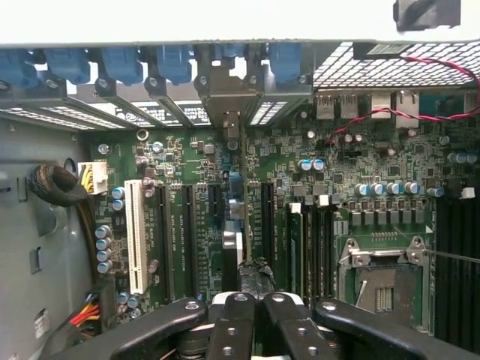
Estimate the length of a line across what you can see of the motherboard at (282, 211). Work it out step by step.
True span: about 27.3 cm
Edges: (96, 205), (435, 216)
Apparent span = sqrt((435 - 96)^2 + (216 - 205)^2) = 339 px
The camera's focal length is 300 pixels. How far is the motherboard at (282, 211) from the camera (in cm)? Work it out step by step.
Distance from the camera = focal length * true span / apparent span = 300 * 27.3 / 339 = 24.2 cm
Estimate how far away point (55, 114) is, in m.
0.15
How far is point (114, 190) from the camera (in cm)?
22.4
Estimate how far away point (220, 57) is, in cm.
11.7
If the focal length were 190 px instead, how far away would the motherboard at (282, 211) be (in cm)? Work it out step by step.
Distance from the camera = focal length * true span / apparent span = 190 * 27.3 / 339 = 15.3 cm
